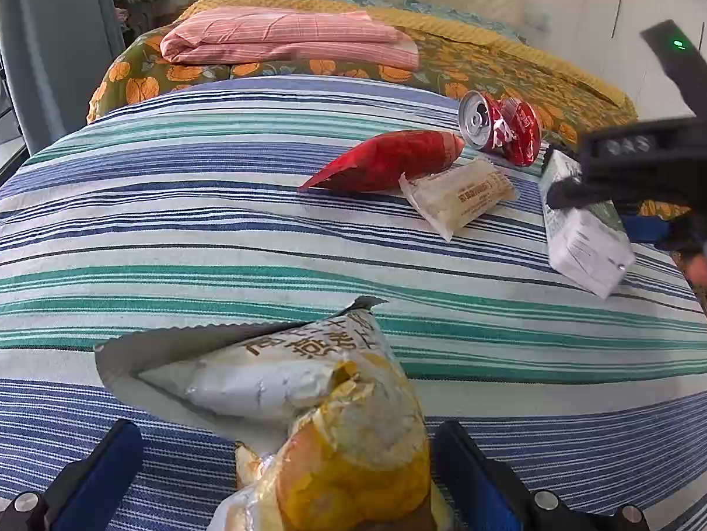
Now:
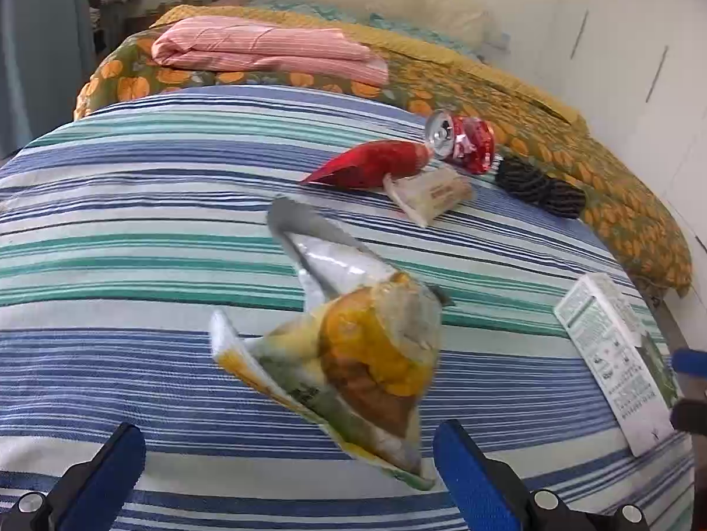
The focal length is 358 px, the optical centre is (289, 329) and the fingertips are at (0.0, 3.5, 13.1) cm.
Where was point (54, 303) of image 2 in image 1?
[14, 351]
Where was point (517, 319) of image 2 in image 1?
[560, 362]
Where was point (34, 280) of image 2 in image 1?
[2, 322]
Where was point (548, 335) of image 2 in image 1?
[597, 383]
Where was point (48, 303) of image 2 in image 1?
[8, 351]
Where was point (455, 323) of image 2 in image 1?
[477, 378]
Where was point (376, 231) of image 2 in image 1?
[387, 248]
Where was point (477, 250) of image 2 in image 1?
[517, 267]
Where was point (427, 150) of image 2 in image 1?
[458, 139]
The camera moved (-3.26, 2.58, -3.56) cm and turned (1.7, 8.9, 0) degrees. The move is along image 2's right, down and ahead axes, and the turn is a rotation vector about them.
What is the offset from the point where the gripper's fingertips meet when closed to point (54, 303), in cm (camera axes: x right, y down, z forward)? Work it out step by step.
Match in image 1: (14, 351)
Lens distortion: too large to triangulate
Depth ~ 14.3 cm
Right of the camera ~ -11.1 cm
Down from the camera ~ -1.3 cm
Offset = (right, down, depth) - fingertips = (-11.1, -1.3, 14.3) - (0.0, 3.5, 13.1) = (-11.1, -4.8, 1.2) cm
Between the fingers? no
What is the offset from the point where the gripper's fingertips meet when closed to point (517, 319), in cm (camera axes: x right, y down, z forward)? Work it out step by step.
Match in image 1: (560, 362)
Lens distortion: too large to triangulate
Depth ~ 18.6 cm
Right of the camera ~ 13.9 cm
Down from the camera ~ -0.7 cm
Offset = (right, down, depth) - fingertips = (13.9, -0.7, 18.6) - (0.0, 3.5, 13.1) = (13.9, -4.2, 5.5) cm
Between the fingers? no
